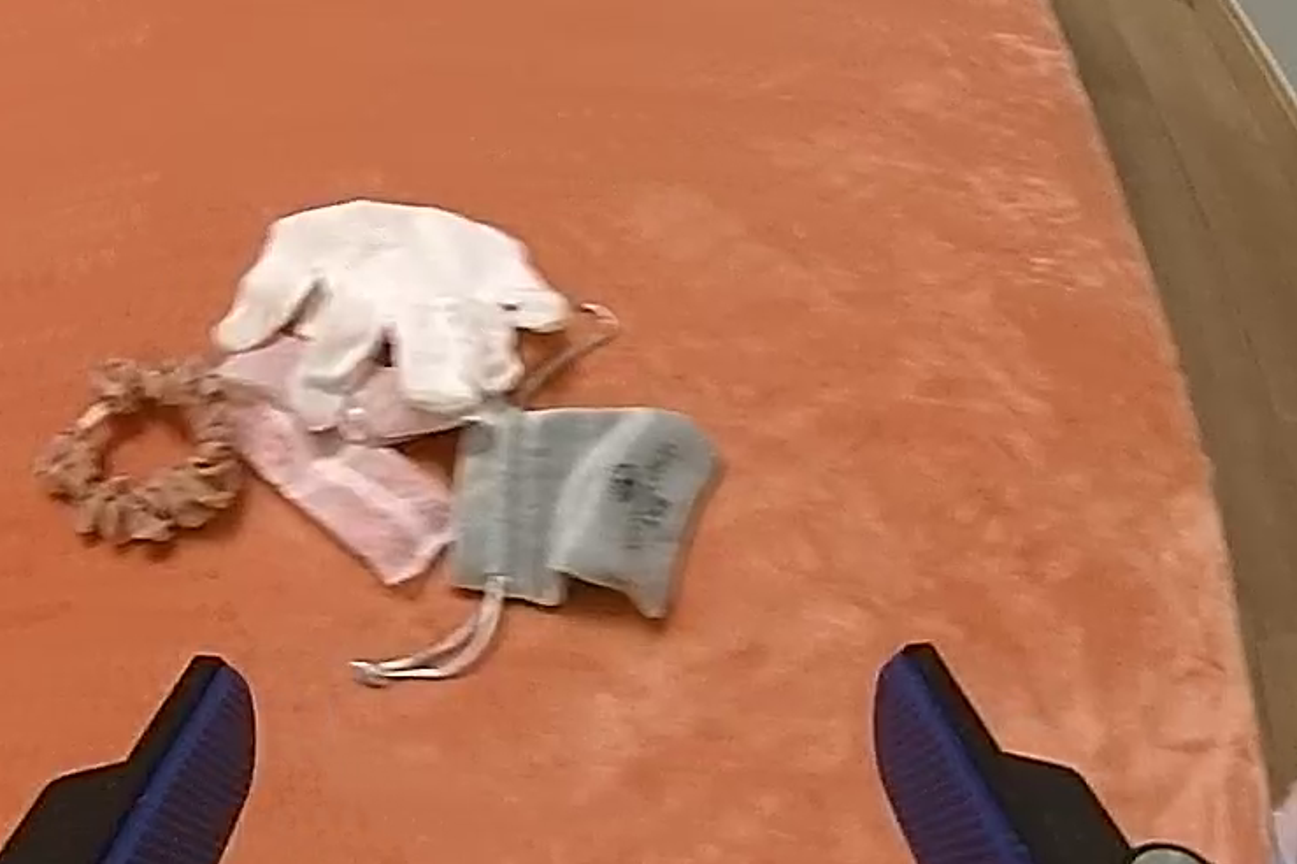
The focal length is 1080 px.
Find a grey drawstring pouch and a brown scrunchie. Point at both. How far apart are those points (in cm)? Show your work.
Grey drawstring pouch: at (599, 501), depth ~ 33.7 cm
Brown scrunchie: at (137, 453), depth ~ 36.1 cm
Offset across the image ~ 16.1 cm
Depth offset = 36.1 - 33.7 = 2.4 cm
Total distance = sqrt(offset across the image**2 + depth offset**2) = sqrt(16.1**2 + 2.4**2) = 16.3 cm
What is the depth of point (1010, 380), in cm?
40.8
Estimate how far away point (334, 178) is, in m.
0.456
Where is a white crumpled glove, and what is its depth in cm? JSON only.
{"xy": [406, 299], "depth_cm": 39.0}
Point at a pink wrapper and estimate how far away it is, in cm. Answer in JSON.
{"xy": [353, 492], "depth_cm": 35.0}
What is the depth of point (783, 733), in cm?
31.1
